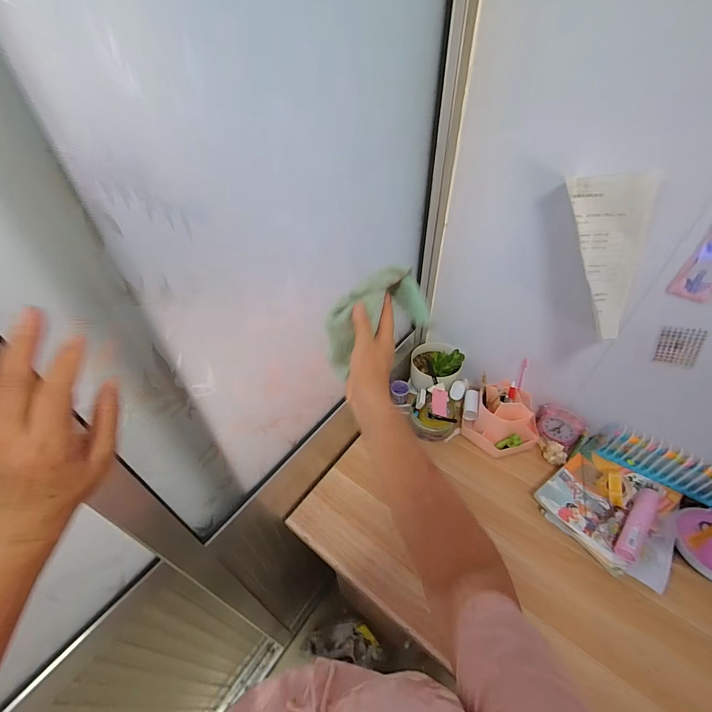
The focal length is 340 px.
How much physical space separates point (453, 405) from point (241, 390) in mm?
566

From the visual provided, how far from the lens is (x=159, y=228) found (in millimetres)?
307

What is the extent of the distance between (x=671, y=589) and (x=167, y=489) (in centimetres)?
88.0

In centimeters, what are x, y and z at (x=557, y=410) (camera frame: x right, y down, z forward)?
(48.5, 13.0, 81.5)

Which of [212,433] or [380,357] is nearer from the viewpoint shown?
[380,357]

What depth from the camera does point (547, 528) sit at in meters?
0.699

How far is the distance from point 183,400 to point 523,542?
710mm

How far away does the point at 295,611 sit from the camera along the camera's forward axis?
1.122 meters

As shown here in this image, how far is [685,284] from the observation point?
56.2 cm

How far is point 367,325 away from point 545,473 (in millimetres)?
658

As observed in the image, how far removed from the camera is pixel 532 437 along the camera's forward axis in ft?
2.643

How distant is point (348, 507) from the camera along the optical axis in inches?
30.12

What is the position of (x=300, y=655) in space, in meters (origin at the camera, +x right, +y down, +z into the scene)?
(-0.168, 0.917, 1.033)

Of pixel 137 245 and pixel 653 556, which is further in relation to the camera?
pixel 653 556

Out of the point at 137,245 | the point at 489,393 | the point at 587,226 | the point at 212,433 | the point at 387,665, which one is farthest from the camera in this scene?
the point at 387,665

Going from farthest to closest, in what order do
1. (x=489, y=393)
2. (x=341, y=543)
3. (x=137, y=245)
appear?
(x=489, y=393), (x=341, y=543), (x=137, y=245)

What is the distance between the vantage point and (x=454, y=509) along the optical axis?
1.185ft

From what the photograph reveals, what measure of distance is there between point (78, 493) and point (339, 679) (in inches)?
11.72

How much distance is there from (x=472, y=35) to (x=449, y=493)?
0.704 metres

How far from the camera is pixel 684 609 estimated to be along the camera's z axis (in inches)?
23.65

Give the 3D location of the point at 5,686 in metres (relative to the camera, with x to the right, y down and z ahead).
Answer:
(-0.418, 0.394, 0.404)

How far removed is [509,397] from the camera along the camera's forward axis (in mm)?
818

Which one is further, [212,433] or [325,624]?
[325,624]
